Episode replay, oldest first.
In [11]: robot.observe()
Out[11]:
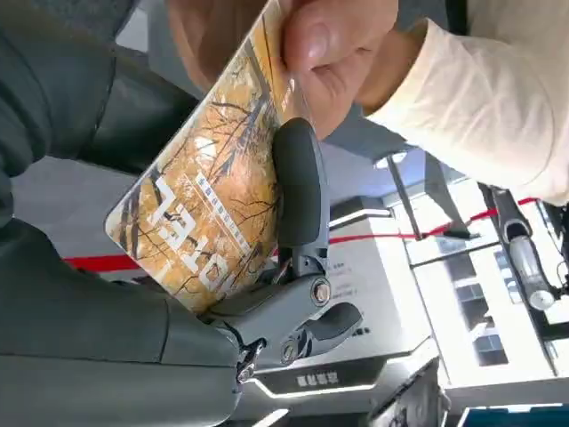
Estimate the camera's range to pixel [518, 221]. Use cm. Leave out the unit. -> 154.0
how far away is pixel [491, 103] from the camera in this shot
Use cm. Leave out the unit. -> 49.9
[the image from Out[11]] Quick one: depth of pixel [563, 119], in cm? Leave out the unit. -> 50.8
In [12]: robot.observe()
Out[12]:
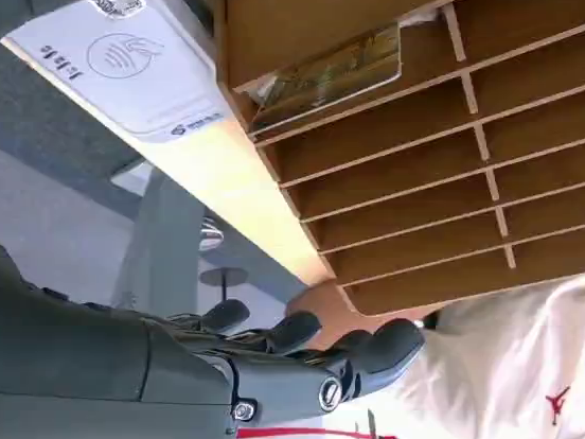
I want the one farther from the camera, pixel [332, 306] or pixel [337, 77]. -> pixel [332, 306]
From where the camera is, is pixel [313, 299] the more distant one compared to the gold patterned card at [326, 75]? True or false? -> true
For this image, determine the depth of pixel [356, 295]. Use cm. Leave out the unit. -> 29.7
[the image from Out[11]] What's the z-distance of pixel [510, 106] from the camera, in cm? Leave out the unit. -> 50.2
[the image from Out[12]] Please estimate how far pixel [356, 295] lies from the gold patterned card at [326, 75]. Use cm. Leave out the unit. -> 16.3
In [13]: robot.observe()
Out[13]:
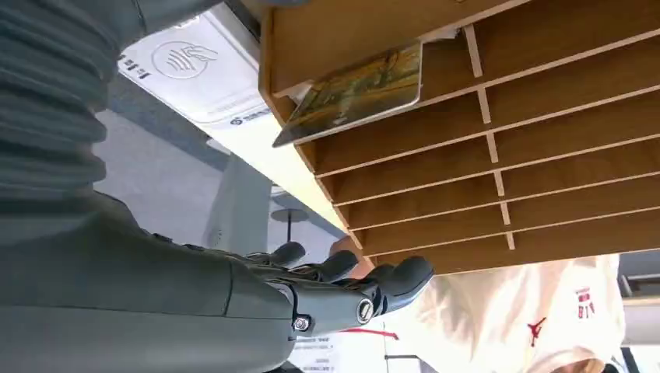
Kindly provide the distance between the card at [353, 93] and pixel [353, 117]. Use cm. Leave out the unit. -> 2.3
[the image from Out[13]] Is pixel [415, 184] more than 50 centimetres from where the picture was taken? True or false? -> false
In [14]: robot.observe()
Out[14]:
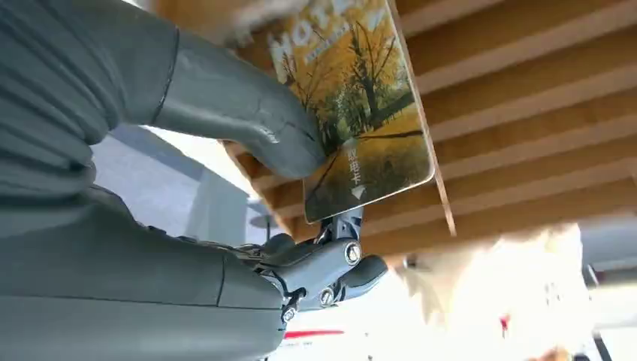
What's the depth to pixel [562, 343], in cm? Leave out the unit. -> 72.4
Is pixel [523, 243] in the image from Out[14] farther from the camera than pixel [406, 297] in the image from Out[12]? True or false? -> true
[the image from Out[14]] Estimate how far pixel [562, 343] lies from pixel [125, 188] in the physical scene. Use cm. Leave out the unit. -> 213.9
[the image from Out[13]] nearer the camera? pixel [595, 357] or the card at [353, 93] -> card at [353, 93]
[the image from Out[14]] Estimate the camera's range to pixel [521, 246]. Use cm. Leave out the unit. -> 71.8
